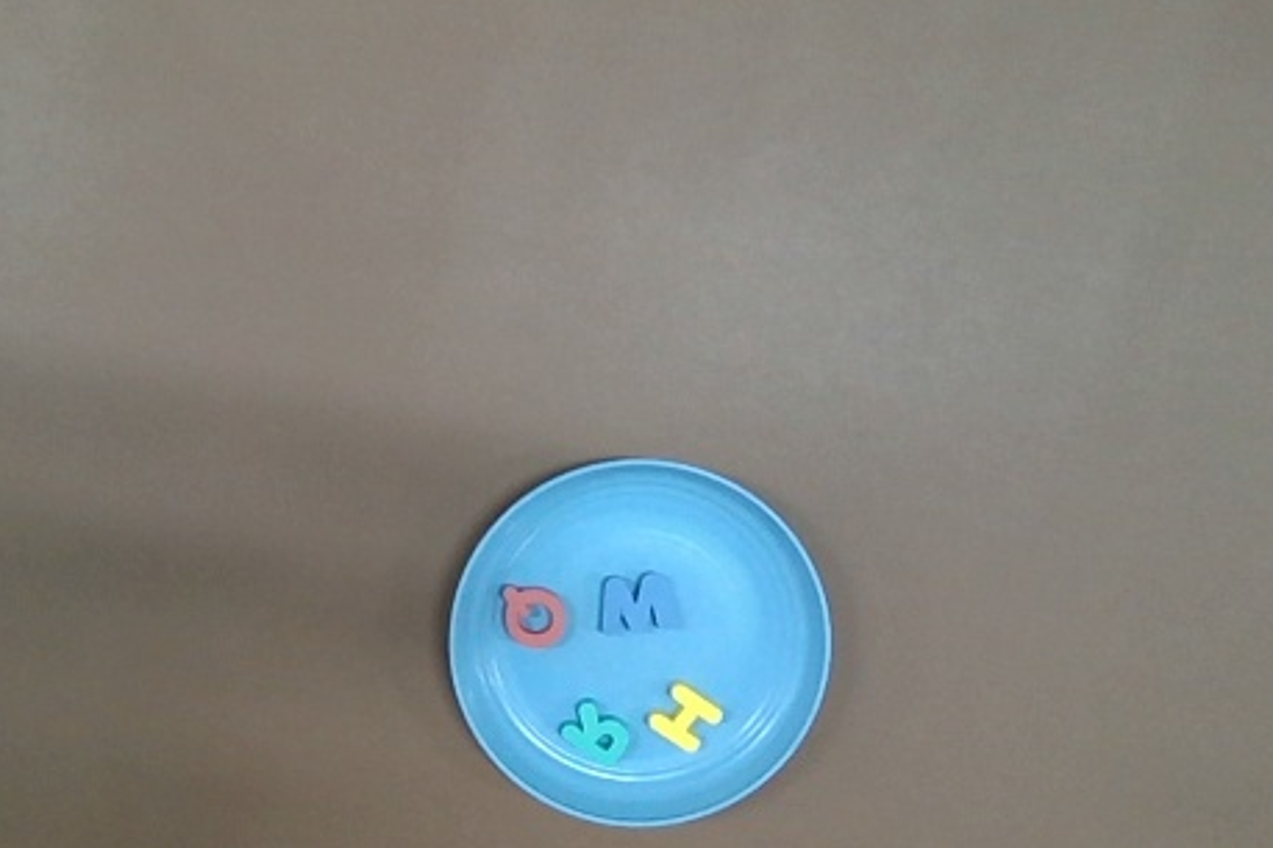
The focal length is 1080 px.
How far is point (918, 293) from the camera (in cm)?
54.1
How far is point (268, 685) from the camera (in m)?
0.60
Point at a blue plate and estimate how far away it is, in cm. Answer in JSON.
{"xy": [640, 610], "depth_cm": 57.2}
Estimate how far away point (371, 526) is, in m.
0.58
